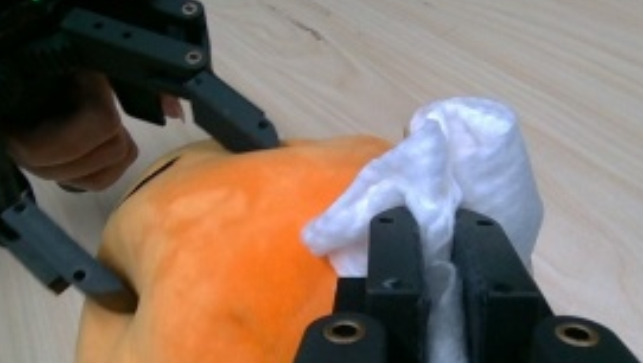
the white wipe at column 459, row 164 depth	11.6 centimetres
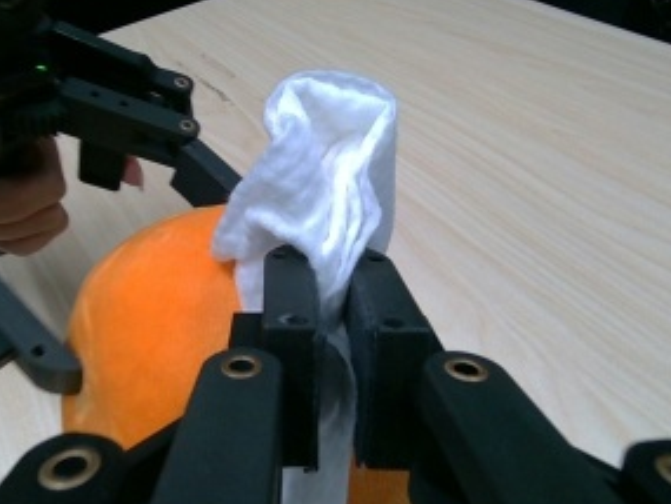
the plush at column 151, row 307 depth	10.7 centimetres
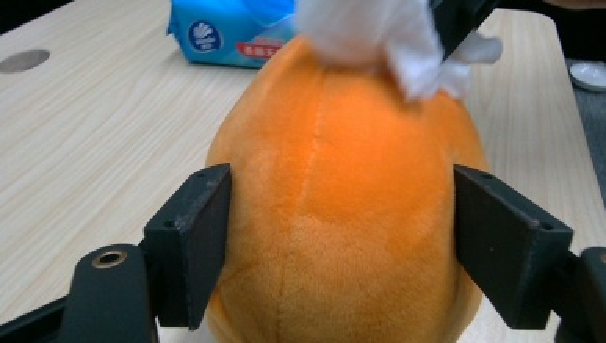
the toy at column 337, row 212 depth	7.5 centimetres
